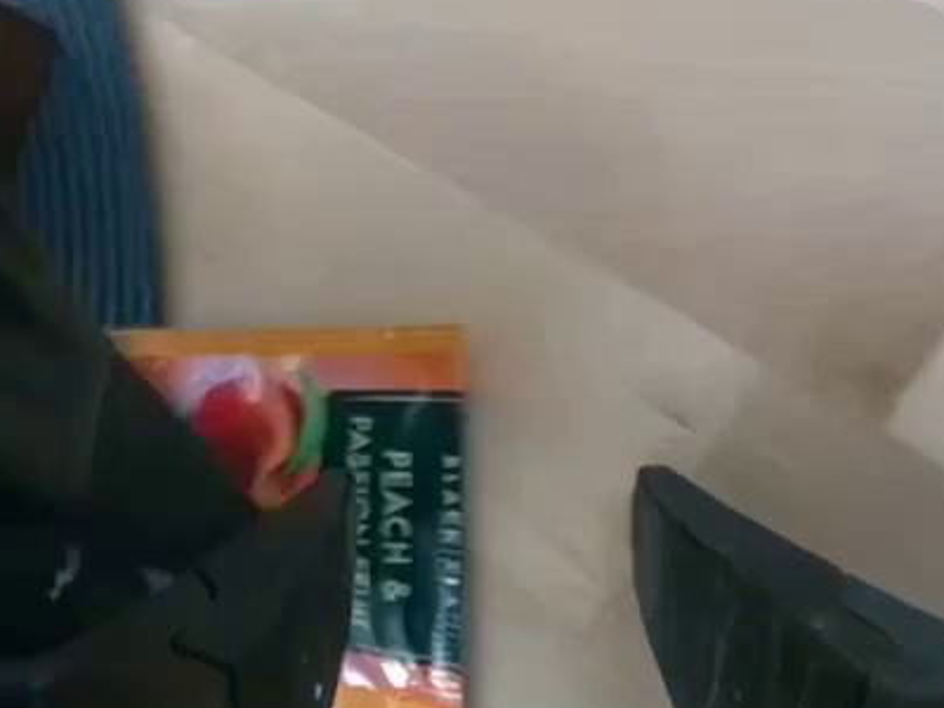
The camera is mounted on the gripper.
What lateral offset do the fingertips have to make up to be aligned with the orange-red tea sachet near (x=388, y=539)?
Left by 0.018 metres
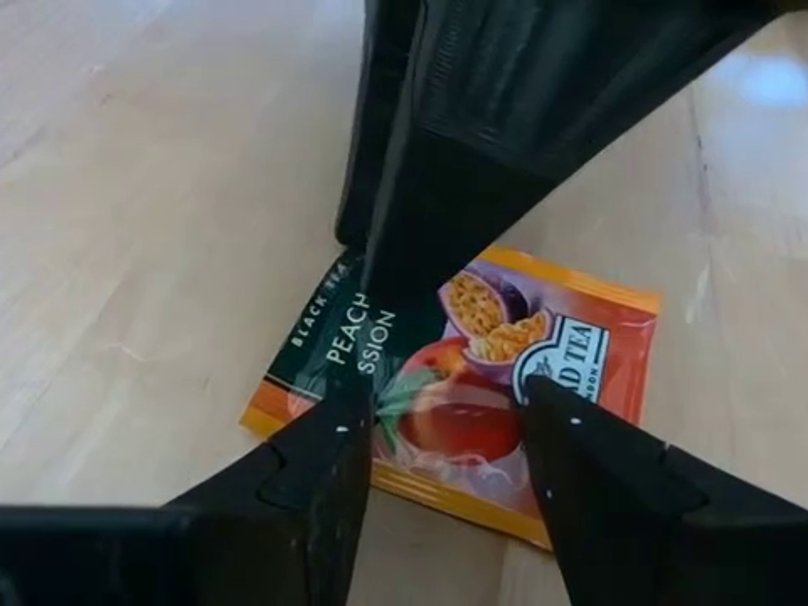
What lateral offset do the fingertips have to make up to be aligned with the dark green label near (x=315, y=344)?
Left by 0.028 metres
